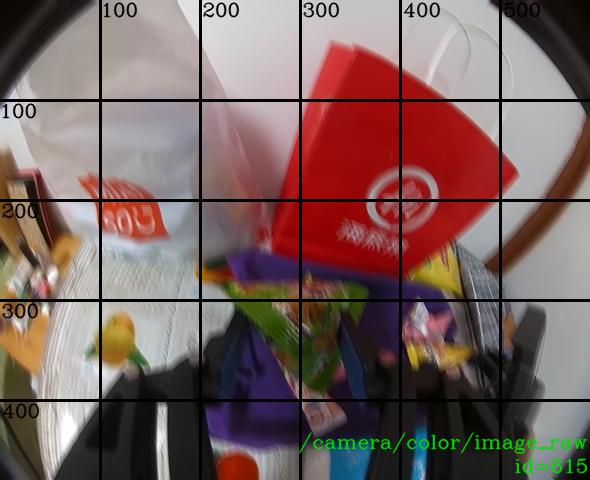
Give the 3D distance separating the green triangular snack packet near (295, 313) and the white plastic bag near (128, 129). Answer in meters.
About 0.144 m.
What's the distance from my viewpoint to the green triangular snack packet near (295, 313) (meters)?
About 0.095 m.
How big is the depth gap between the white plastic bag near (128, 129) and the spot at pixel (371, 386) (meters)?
About 0.031 m.
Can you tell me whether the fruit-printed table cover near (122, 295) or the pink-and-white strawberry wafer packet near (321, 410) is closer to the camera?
The pink-and-white strawberry wafer packet.
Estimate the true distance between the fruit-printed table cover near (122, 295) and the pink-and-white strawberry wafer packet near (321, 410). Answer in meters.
About 0.254 m.
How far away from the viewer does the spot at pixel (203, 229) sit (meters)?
About 0.202 m.
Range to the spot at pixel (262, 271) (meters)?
About 0.268 m.
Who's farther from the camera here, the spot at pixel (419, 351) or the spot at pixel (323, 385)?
The spot at pixel (419, 351).
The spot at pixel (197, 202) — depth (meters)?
About 0.170 m.
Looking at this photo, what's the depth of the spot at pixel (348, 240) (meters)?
About 0.267 m.
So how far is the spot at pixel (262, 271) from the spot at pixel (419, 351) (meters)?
About 0.221 m.
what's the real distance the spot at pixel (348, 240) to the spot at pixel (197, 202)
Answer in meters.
About 0.177 m.
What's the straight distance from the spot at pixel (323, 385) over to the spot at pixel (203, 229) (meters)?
About 0.167 m.
